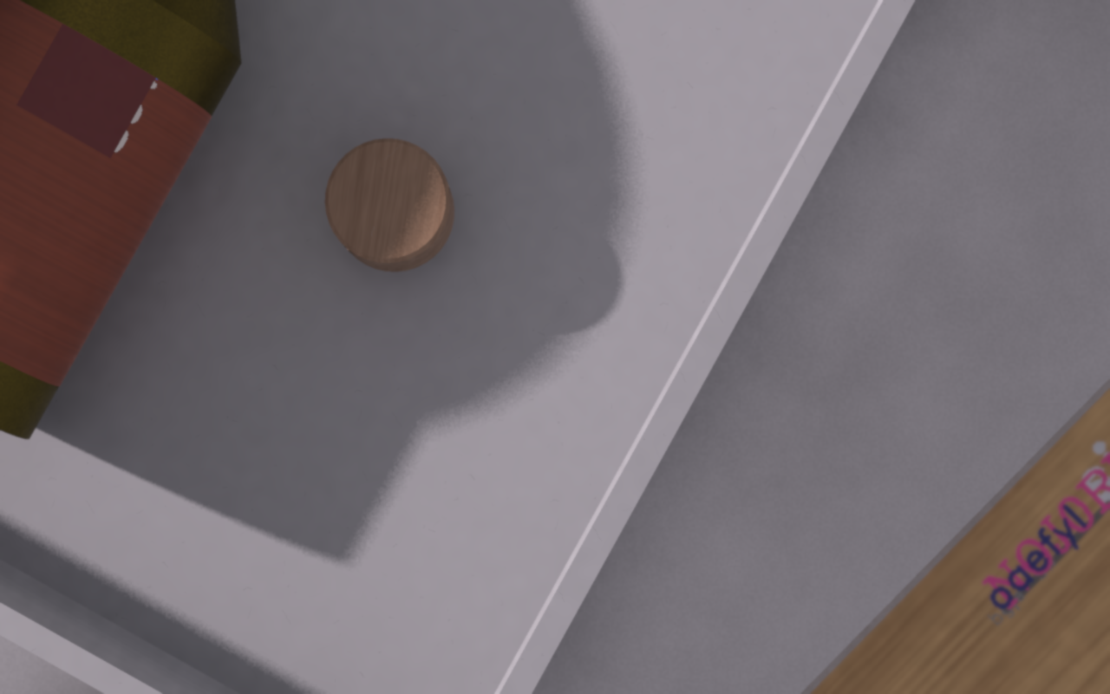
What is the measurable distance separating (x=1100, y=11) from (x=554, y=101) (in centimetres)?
14.4

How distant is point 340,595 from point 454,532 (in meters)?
0.034

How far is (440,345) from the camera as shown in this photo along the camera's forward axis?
28.14 inches

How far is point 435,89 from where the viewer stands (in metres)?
0.718

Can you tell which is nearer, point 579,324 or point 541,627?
point 541,627

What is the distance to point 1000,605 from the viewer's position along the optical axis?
1530 mm

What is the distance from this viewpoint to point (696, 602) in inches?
28.12

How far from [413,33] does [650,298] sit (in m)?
0.092

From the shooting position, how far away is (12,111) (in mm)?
649

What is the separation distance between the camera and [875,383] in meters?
0.717

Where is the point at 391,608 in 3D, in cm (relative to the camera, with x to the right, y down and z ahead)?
(-4.2, 6.7, 71.1)

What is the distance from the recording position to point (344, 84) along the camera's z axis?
0.718m

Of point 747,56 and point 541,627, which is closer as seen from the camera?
point 541,627

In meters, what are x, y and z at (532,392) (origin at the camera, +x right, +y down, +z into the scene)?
(-0.006, 0.012, 0.714)

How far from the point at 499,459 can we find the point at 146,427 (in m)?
0.091

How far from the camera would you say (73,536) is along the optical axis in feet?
2.338

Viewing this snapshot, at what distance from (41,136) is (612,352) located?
0.158 metres

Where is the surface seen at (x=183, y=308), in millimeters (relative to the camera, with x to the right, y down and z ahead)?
(-96, -10, 716)

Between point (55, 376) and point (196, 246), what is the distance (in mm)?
61

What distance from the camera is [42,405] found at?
0.677 meters
